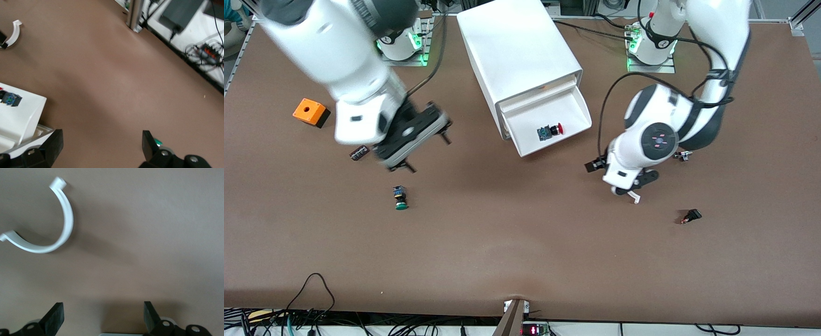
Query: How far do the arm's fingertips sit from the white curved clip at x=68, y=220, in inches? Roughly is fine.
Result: 8
